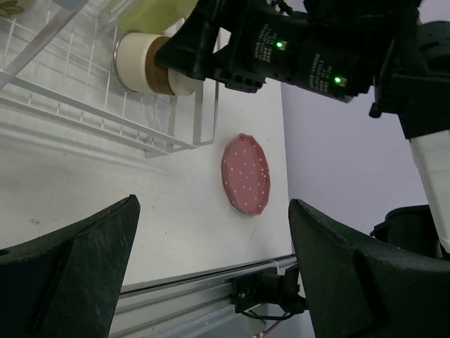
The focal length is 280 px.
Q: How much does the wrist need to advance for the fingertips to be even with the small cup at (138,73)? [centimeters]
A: Looks like 22.3 centimeters.
